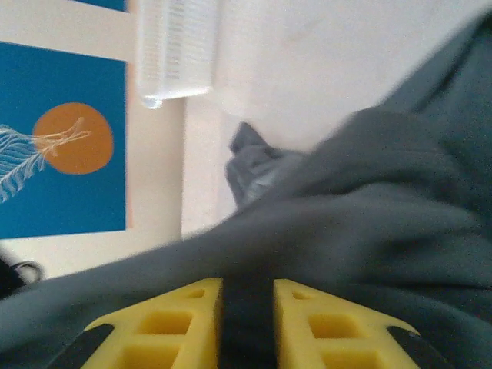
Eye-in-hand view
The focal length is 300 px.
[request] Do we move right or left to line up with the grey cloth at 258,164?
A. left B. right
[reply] B. right
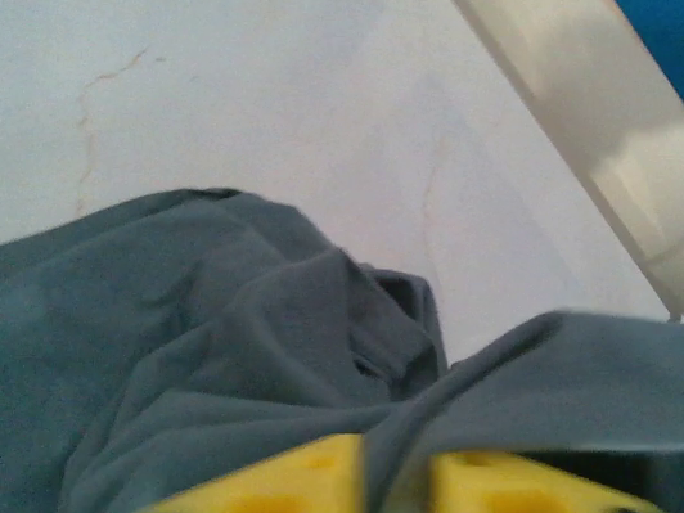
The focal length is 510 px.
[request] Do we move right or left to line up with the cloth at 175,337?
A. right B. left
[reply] B. left
